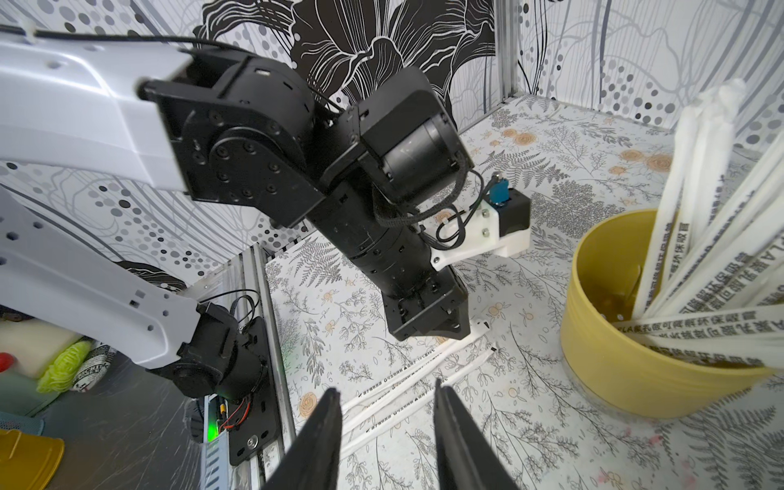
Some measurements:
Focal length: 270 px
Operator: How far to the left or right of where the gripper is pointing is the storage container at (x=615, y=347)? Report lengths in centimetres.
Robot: 14.5 centimetres to the right
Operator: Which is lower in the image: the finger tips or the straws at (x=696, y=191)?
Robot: the finger tips
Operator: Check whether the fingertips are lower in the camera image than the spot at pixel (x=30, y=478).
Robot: no
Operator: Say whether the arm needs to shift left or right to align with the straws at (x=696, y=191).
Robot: right
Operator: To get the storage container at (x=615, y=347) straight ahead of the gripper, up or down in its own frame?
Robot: down
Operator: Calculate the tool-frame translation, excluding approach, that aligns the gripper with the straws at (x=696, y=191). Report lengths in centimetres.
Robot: 21.2 centimetres to the right, then 3.4 centimetres up
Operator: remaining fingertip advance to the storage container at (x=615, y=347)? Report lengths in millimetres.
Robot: about 69 millimetres
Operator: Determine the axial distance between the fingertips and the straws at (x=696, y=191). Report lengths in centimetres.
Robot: about 12.4 centimetres
